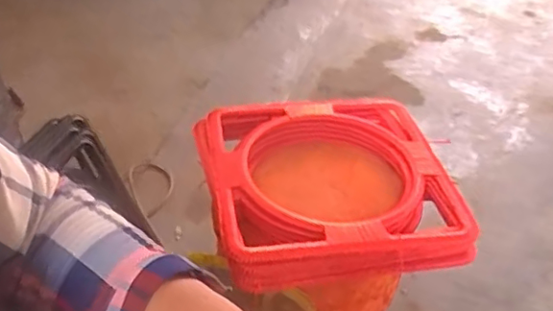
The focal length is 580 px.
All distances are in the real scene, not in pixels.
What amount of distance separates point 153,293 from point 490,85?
57.59 inches

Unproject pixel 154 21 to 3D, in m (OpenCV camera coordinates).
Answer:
(-0.369, -0.404, 1.737)

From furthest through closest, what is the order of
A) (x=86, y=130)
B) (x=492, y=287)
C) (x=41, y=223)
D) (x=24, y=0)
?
(x=24, y=0) > (x=492, y=287) > (x=86, y=130) > (x=41, y=223)

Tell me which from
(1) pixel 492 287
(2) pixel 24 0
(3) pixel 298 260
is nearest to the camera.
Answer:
(3) pixel 298 260

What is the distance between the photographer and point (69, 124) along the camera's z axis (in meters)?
0.873

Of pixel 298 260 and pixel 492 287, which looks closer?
pixel 298 260

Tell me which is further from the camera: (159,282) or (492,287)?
(492,287)

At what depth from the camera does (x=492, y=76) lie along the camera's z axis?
1.661 m

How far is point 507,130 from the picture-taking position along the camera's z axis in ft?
4.709

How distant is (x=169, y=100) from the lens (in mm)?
1494

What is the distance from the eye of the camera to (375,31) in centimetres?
199.7

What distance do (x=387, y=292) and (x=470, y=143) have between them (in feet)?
2.130

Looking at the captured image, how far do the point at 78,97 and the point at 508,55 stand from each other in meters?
1.266

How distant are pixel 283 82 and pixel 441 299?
0.801 m

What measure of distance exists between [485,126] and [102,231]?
1.269 metres

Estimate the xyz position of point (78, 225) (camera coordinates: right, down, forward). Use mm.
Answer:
(-124, 44, 360)

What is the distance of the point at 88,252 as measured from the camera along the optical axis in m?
0.342

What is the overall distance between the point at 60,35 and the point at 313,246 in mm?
1401

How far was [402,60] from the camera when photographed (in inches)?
69.80

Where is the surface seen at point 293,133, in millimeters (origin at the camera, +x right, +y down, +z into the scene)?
(27, -35, 926)

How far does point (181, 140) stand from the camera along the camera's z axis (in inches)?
51.63

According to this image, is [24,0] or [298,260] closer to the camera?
[298,260]

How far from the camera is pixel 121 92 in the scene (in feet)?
5.147
